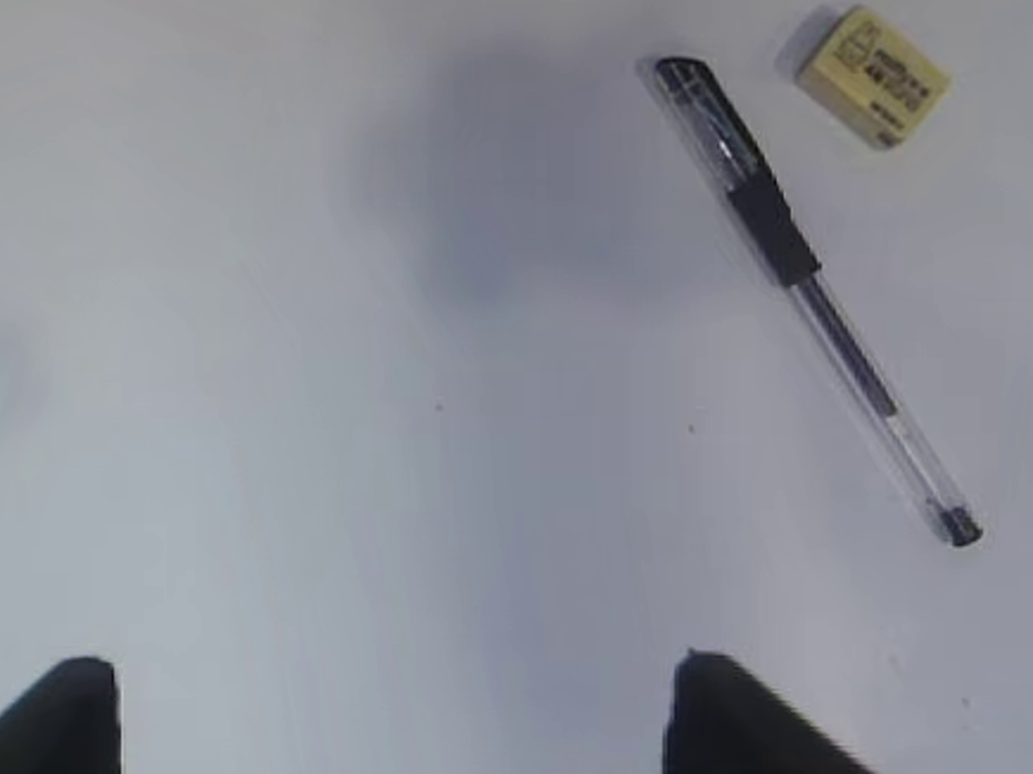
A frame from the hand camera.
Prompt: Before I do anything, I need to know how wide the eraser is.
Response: ~0.033 meters

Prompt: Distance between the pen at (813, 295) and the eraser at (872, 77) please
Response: ~0.057 meters

